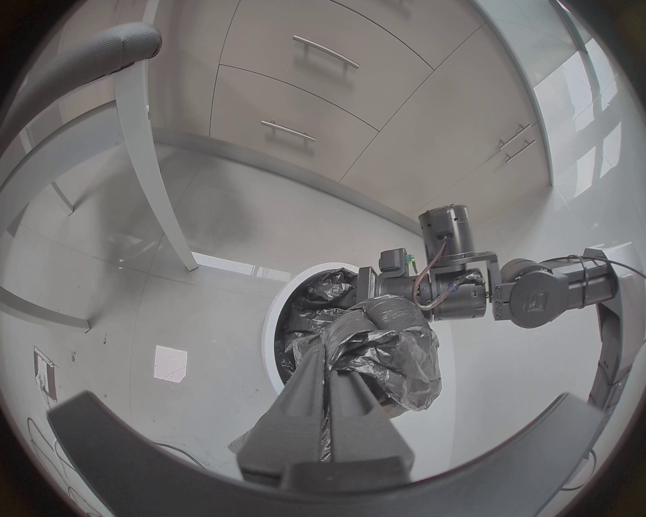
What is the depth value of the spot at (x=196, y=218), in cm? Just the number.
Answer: 41.6
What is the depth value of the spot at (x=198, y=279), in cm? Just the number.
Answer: 36.7
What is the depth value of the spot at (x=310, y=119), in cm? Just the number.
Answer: 38.4
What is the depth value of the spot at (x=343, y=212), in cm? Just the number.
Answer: 70.1
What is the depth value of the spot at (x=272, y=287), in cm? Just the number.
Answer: 45.0
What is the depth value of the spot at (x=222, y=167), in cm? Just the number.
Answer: 51.7
